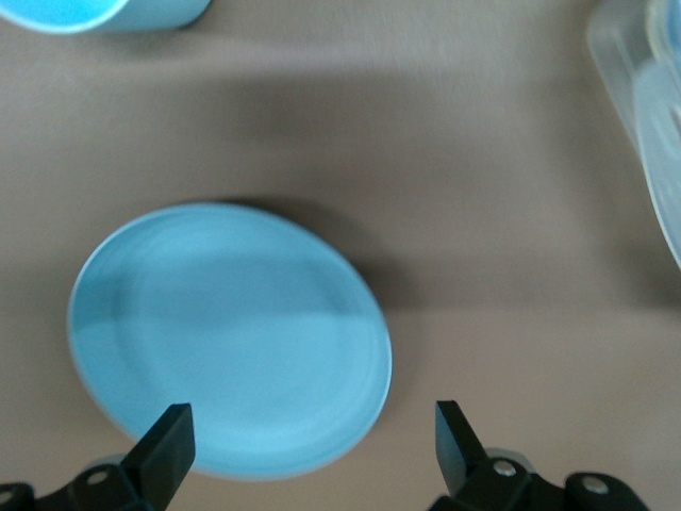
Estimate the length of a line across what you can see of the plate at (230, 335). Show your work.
Real span ≈ 20.8 cm
Edge pixels: (84, 266), (379, 414)
Span in the image = √((379 - 84)² + (414 - 266)²) = 330 px
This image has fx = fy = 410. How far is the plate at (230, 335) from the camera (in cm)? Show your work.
Distance = focal length × real span / span in the image = 410 × 20.8 / 330 = 25.8 cm
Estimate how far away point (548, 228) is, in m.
0.234
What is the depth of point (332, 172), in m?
0.232
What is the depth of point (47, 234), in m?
0.262
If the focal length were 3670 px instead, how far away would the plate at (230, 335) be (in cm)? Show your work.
Distance = focal length × real span / span in the image = 3670 × 20.8 / 330 = 231.3 cm
